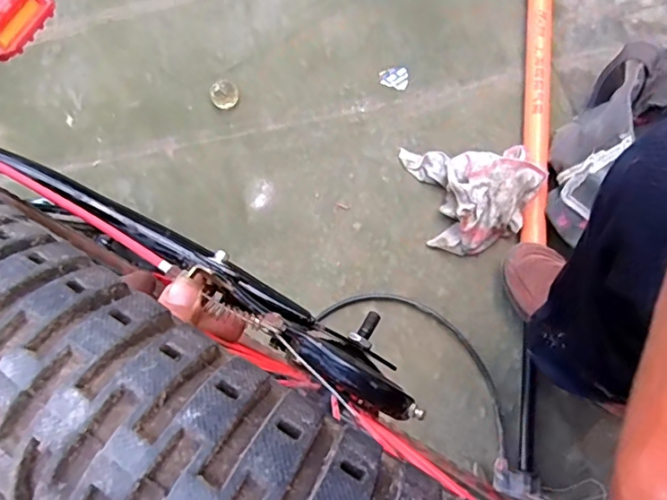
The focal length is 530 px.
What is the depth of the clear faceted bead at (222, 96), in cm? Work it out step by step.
Edge pixels: (224, 79), (224, 110)
True size ≈ 4.6 cm
Apparent size = 110 − 79 = 31 px
Distance = focal length × true size / apparent size = 530 × 4.6 / 31 = 78.6 cm
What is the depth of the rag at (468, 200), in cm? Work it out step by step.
Edge pixels: (408, 172), (546, 172)
True size ≈ 19.4 cm
Apparent size = 546 − 408 = 138 px
Distance = focal length × true size / apparent size = 530 × 19.4 / 138 = 74.5 cm
